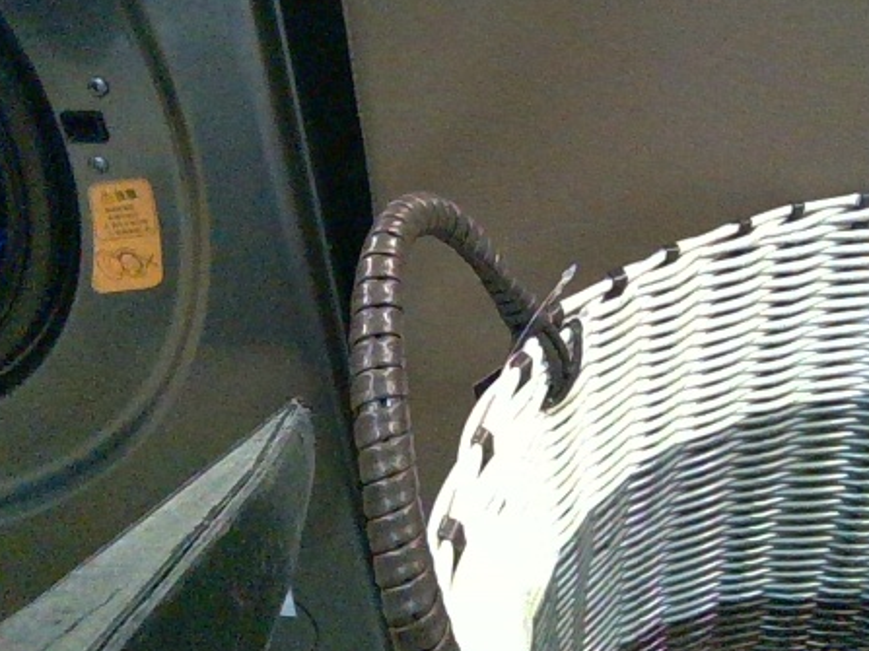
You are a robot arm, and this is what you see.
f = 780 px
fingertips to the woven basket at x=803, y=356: 12.5 inches
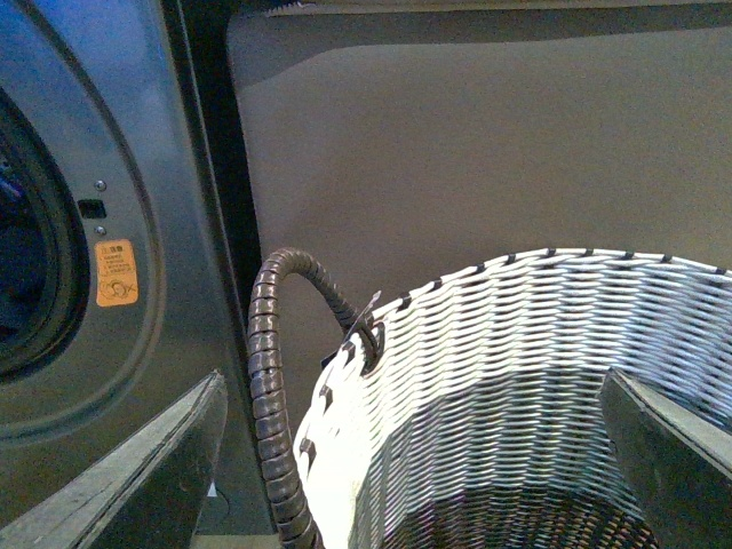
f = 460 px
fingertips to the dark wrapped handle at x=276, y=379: 2.7 inches
